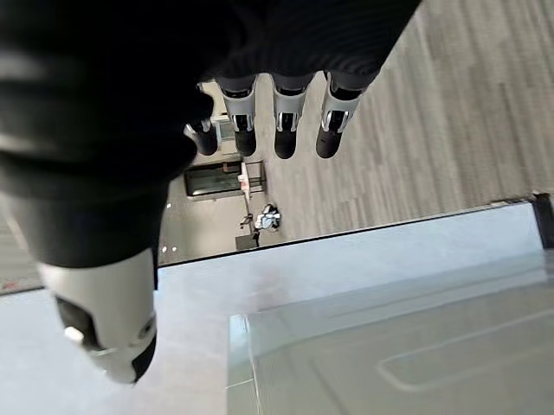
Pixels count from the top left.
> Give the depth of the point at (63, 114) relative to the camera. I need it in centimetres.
Approx. 5.1 centimetres.
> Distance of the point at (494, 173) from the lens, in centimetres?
Approx. 75.6 centimetres.
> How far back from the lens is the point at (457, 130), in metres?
Approx. 0.846 metres.
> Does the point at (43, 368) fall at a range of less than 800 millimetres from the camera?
Yes.
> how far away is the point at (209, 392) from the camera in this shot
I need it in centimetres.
Approx. 49.9 centimetres.
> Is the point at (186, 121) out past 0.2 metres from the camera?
No.
